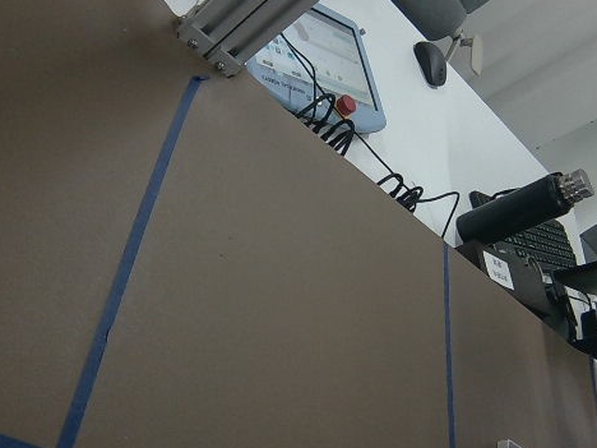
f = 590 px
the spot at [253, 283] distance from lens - 20 in
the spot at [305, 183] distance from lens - 24 in
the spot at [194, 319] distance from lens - 17 in
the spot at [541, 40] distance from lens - 91 in
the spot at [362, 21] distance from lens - 44 in
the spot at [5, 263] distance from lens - 14 in
